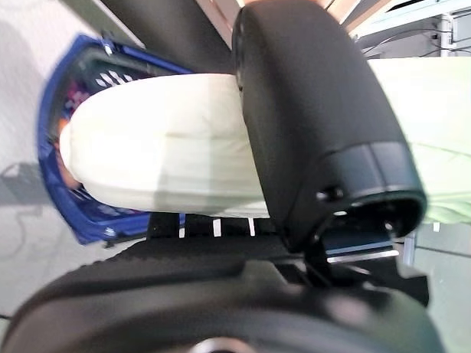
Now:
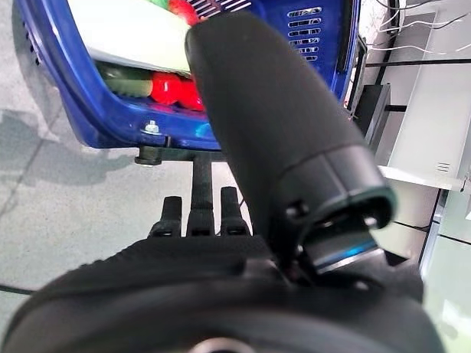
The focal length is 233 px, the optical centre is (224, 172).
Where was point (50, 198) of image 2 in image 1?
[70, 256]
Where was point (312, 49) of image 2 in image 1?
hidden
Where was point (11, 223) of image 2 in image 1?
[46, 275]
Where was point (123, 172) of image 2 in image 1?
hidden
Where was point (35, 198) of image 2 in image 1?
[61, 257]
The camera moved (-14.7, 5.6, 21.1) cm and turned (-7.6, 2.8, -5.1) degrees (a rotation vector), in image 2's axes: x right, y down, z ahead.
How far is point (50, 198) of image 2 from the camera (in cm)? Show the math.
Match in image 1: (70, 256)
Lens distortion: small
Without the rotation = (70, 256) rotated by (7.6, -2.8, 5.1) degrees = (53, 210)
Disparity in y = 210 − 198 = 12 px
Pixels from centre = 210 − 172 = 38 px
Depth = (focal length × move down − pixels from centre × move ahead) / disparity = (233 × 5.6 − 38 × 21.1) / 12 = (1304.8 − 801.8) / 12 = 503 / 12 = 41.9 cm
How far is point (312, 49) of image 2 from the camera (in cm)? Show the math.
Match in image 1: hidden, so can't triangulate
Estimated depth ≈ 42.0 cm
